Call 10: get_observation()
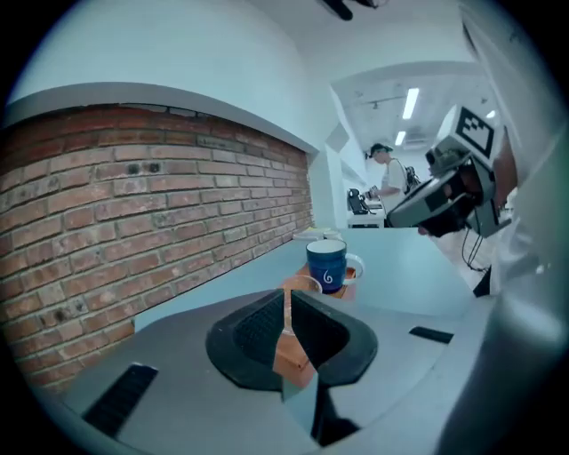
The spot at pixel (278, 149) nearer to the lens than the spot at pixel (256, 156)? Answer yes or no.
No.
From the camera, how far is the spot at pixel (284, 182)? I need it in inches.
Approx. 33.1 in.
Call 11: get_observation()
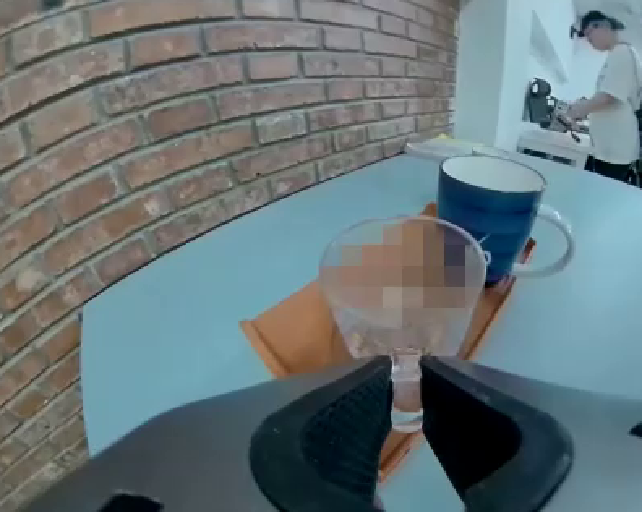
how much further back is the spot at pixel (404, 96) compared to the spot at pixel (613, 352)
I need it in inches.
Approx. 19.0 in.
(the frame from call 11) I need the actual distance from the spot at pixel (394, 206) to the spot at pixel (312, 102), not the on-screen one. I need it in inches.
Approx. 11.2 in.
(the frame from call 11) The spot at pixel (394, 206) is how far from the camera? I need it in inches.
Approx. 17.1 in.
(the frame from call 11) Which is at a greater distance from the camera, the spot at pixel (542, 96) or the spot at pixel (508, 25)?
The spot at pixel (542, 96).
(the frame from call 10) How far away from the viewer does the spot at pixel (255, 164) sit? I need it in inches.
Approx. 25.7 in.
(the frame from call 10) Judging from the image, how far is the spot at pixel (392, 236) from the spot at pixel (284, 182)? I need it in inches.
Approx. 28.7 in.
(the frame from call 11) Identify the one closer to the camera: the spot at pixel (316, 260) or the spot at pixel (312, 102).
The spot at pixel (316, 260).
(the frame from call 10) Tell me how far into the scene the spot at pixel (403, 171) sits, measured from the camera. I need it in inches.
Approx. 44.3 in.
